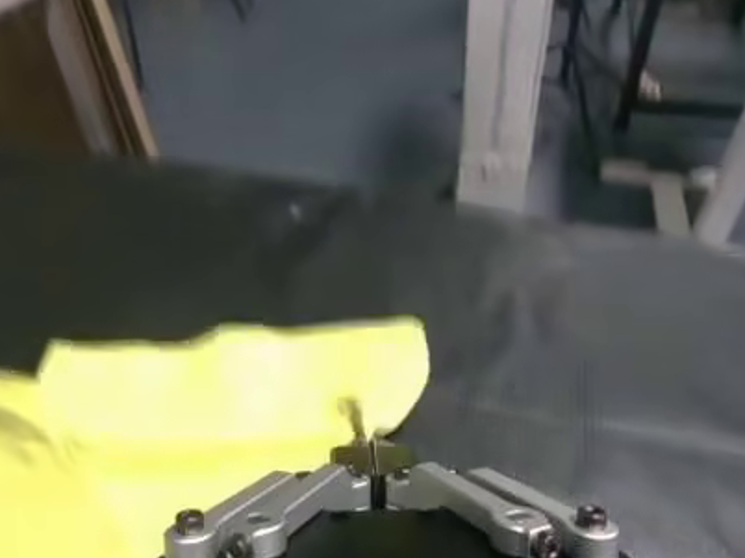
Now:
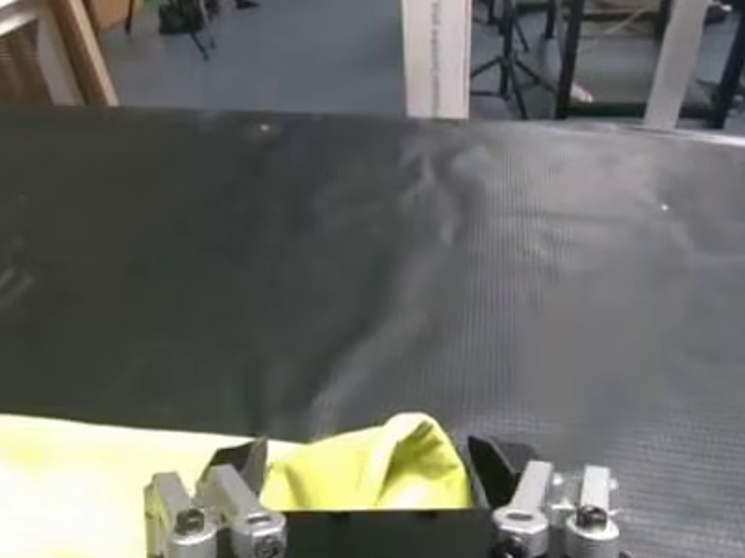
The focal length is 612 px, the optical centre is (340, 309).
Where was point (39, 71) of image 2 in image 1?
[53, 54]
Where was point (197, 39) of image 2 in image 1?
out of view
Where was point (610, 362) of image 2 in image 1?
out of view
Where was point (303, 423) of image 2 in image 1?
out of view
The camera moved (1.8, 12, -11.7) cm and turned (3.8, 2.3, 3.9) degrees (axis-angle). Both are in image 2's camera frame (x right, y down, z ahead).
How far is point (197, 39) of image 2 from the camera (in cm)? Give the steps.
In image 1: out of view, so can't triangulate
Estimated depth ≈ 330.2 cm
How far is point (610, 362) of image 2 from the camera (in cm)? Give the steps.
In image 1: out of view, so can't triangulate
Estimated depth ≈ 26.9 cm
